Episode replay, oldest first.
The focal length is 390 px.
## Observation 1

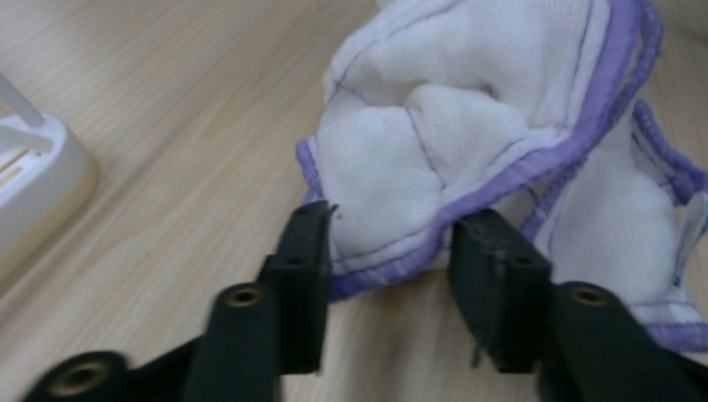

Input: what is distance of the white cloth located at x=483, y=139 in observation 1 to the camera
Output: About 9 cm from the camera.
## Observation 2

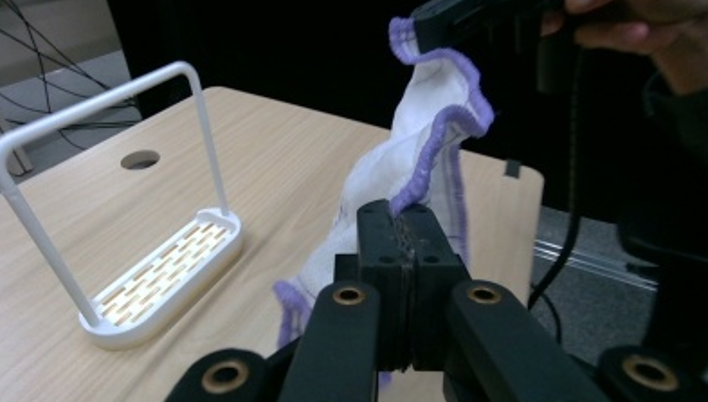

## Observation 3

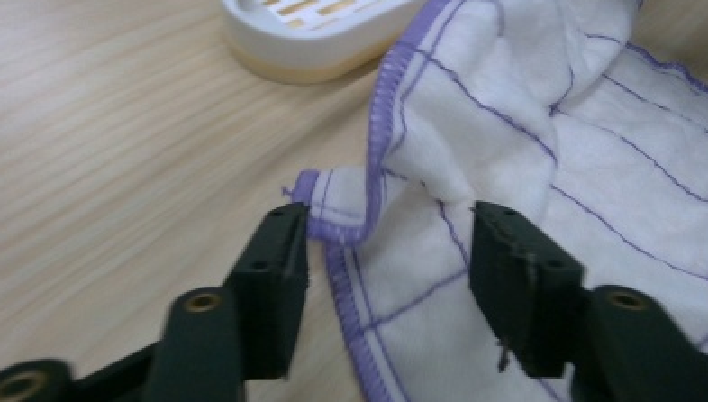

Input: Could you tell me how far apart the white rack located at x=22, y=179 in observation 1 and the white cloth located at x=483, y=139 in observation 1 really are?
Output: Looks like 18 cm.
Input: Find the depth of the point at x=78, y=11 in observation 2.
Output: It's 151 cm away.
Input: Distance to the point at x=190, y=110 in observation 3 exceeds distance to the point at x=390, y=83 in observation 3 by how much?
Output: By about 6 cm.
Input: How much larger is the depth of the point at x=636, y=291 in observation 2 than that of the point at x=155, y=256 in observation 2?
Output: The point at x=636, y=291 in observation 2 is farther by 81 cm.
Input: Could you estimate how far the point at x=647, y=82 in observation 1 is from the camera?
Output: Somewhere near 20 cm.
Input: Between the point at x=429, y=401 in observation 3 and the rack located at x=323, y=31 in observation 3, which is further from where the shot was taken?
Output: the rack located at x=323, y=31 in observation 3
